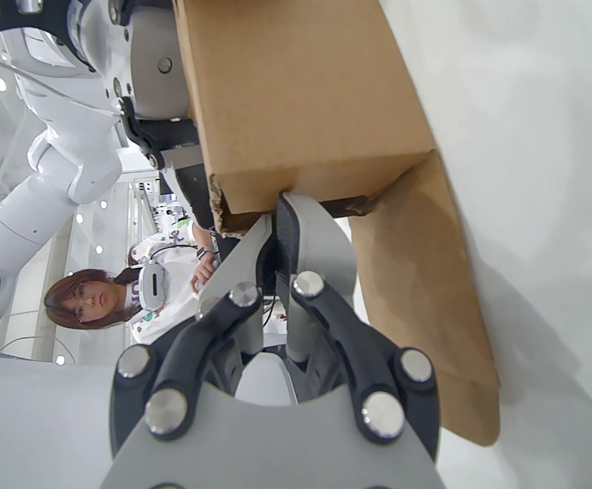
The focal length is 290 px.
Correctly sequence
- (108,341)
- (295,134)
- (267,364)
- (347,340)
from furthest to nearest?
(108,341) → (267,364) → (295,134) → (347,340)

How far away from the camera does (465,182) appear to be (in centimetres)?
9.5

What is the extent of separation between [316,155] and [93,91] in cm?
30.1

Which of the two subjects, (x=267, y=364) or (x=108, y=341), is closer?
(x=267, y=364)

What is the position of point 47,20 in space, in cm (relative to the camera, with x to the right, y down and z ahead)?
(-14.7, -13.0, 13.8)

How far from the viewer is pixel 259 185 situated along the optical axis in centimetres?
10.1

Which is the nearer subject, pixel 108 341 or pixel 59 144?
pixel 59 144

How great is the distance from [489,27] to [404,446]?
0.108 m

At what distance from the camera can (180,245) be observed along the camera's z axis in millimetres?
1022

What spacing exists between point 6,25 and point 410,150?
215mm

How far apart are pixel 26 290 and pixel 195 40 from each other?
586.0 cm

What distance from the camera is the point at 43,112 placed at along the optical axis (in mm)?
275

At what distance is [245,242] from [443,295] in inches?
3.25

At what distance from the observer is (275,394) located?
0.521 meters

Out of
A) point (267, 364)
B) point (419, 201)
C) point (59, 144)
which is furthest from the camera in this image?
point (267, 364)

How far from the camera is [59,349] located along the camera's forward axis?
13.823ft

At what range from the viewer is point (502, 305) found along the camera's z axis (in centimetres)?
9.3

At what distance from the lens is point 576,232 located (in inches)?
2.66

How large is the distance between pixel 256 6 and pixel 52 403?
0.494 meters

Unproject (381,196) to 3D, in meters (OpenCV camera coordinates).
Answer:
(0.043, -0.025, 0.143)

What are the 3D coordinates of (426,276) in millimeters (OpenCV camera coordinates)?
(56, 14, 126)

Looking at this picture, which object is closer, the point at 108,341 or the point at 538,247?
the point at 538,247

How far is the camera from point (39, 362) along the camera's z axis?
399mm
